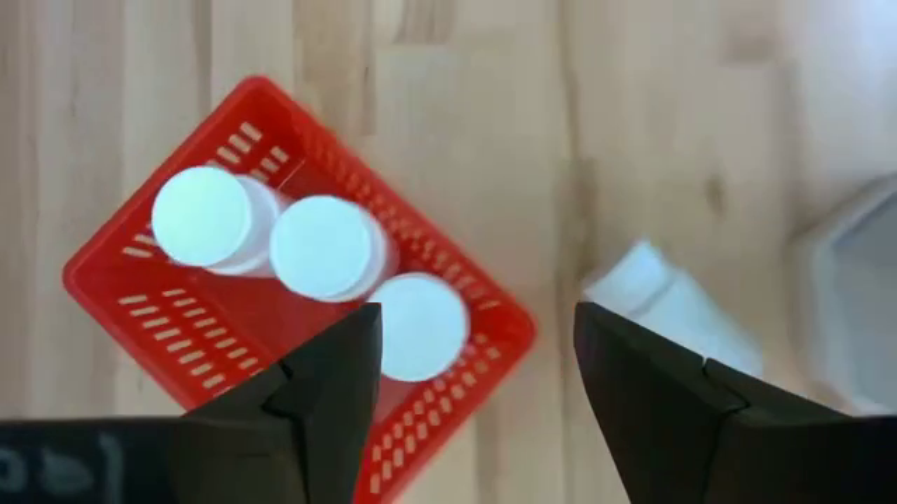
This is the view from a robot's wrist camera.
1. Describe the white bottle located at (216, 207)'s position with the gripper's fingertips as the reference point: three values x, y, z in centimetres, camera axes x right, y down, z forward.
(-9.0, -3.3, 4.9)
